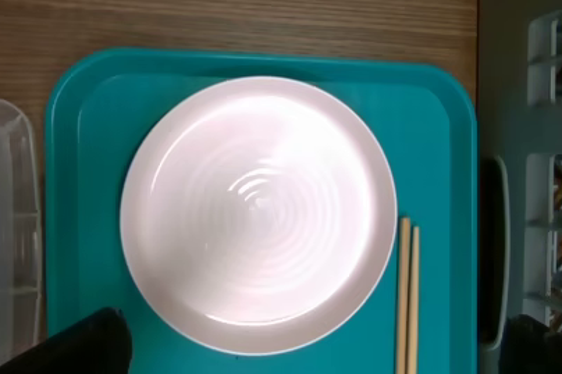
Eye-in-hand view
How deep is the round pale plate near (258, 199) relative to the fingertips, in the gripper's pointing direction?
20.4 cm.
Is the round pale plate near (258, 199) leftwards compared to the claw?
Yes.
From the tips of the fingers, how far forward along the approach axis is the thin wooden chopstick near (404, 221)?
22.4 cm.
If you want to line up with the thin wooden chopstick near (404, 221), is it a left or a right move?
Right.
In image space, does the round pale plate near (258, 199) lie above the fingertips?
Yes.
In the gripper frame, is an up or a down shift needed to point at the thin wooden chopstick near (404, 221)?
Down.
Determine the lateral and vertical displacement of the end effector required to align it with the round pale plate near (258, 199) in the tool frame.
Left by 4.1 cm, down by 8.4 cm.
